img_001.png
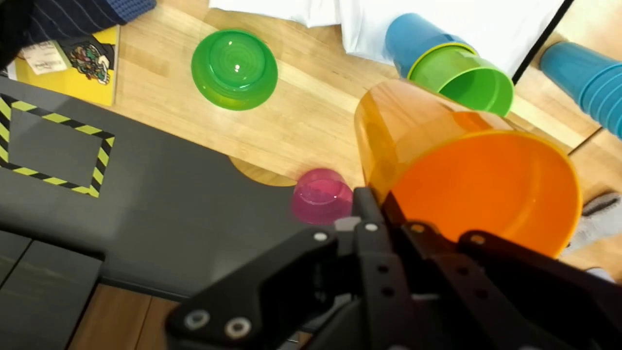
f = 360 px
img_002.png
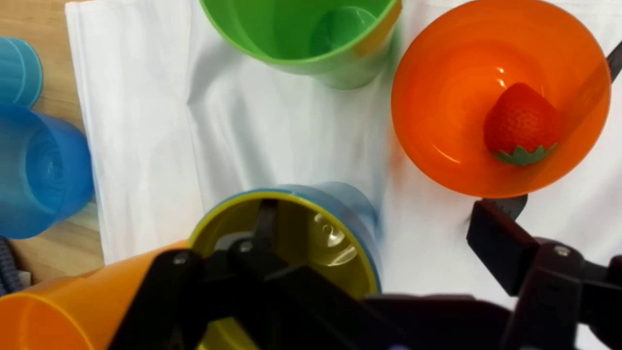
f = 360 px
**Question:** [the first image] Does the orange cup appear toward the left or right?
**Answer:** right

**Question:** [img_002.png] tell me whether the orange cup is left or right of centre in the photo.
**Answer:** left

